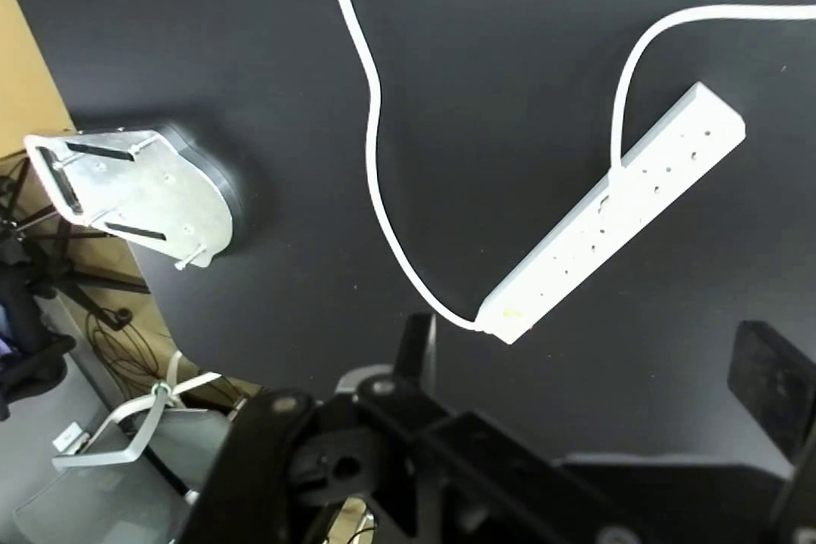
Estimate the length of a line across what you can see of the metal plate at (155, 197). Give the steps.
Actual size ≈ 28.4 cm
Edges: (25, 139), (233, 228)
Size in the image = √((233 − 25)² + (228 − 139)²) = 226 px
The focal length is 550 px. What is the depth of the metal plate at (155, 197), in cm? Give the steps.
Depth = focal length × actual size ÷ size in the image = 550 × 28.4 ÷ 226 = 69.1 cm
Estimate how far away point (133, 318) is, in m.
2.25
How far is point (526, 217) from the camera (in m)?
0.56
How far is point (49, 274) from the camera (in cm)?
190.9
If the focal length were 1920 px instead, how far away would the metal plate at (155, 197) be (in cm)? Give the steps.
Depth = focal length × actual size ÷ size in the image = 1920 × 28.4 ÷ 226 = 241.3 cm
